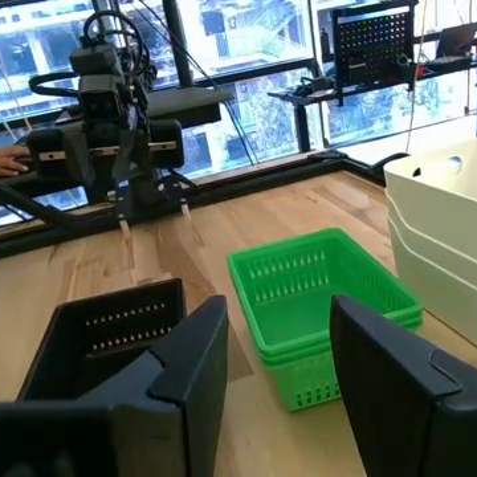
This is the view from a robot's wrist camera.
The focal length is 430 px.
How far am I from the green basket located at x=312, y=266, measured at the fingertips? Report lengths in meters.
0.341 meters
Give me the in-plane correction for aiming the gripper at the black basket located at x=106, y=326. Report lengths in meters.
0.139 meters left, then 0.164 meters down
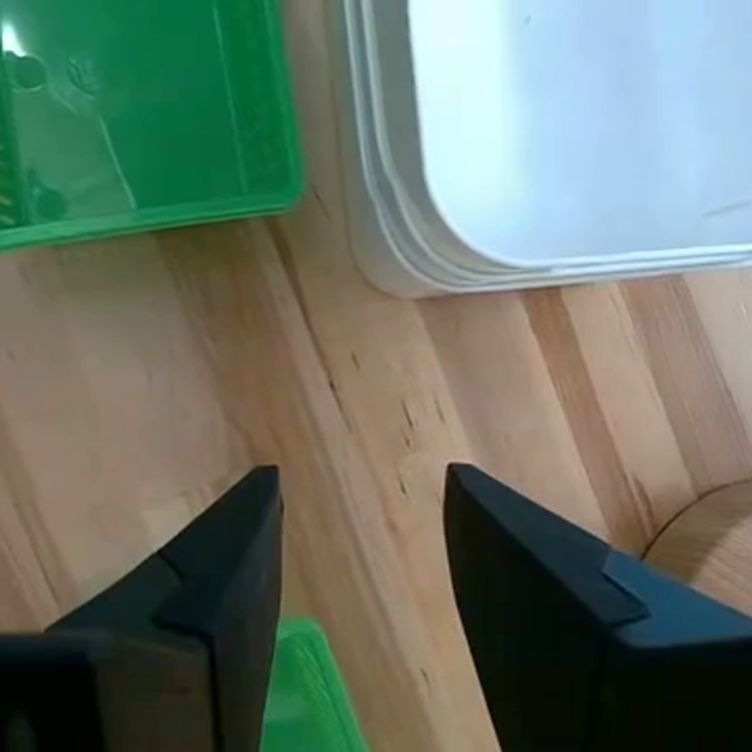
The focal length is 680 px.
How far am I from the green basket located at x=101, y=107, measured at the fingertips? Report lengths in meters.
0.219 meters
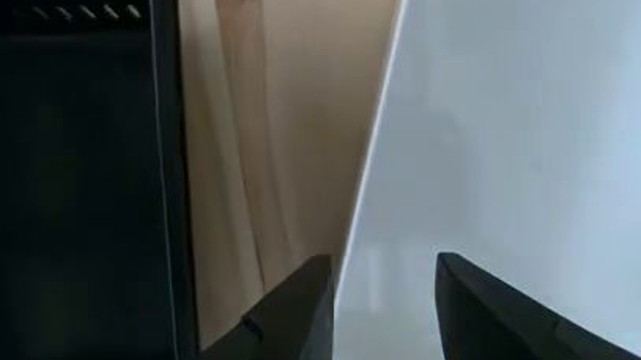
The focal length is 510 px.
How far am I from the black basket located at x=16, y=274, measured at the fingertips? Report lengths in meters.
0.147 meters
